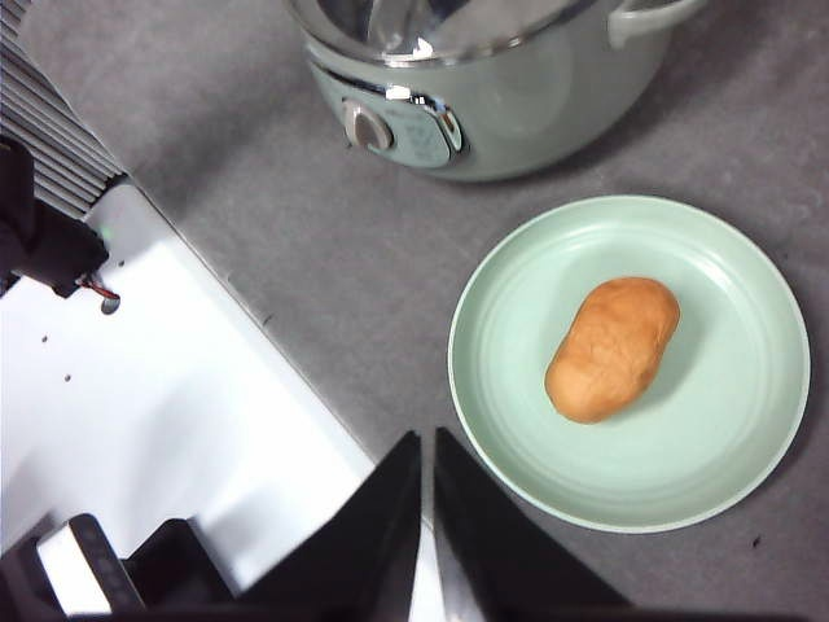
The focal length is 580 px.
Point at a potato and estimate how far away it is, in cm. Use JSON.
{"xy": [605, 362], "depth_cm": 31.4}
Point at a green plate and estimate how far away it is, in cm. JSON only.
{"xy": [675, 459], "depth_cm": 33.4}
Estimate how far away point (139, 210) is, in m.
0.531
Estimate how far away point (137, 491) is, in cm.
43.4
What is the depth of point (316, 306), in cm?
44.4
